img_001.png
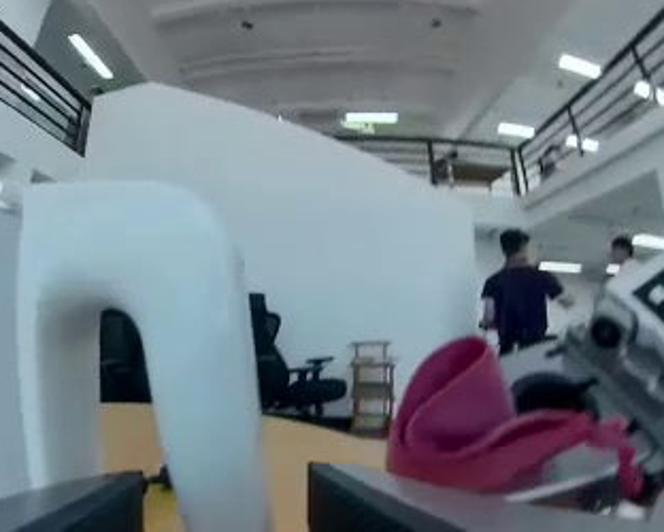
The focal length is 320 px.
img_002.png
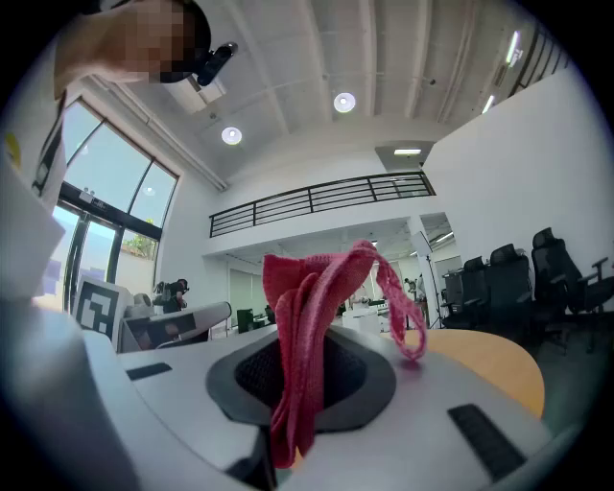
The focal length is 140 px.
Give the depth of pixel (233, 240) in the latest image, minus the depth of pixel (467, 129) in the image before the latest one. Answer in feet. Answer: -11.8
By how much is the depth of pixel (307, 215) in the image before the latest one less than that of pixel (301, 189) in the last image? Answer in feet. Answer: 1.5
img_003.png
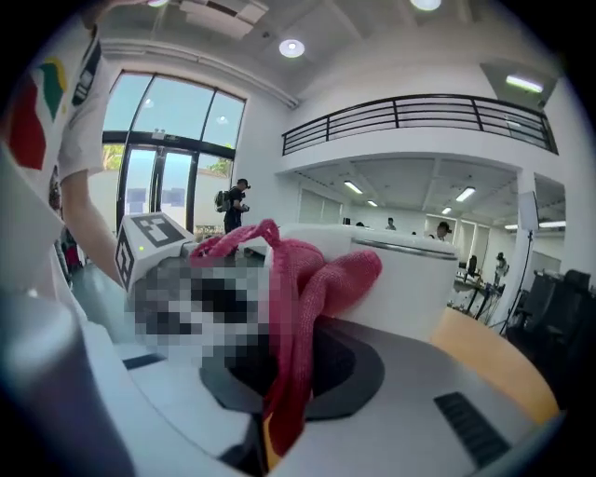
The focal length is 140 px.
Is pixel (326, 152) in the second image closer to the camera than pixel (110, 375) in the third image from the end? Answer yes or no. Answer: no
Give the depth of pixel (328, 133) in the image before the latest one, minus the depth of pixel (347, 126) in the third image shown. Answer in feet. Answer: 4.9
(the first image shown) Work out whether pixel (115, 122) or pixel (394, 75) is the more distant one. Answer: pixel (394, 75)
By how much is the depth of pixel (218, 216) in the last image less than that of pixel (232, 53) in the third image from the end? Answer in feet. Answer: 8.2
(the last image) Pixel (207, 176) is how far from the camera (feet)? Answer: 9.6
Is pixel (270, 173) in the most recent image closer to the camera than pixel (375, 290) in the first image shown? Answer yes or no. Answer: no
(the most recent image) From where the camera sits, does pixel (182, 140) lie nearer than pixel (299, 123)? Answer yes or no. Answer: yes
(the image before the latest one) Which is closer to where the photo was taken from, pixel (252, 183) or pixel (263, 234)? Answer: pixel (263, 234)
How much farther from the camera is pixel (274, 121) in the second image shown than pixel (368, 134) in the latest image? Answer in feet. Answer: 5.4
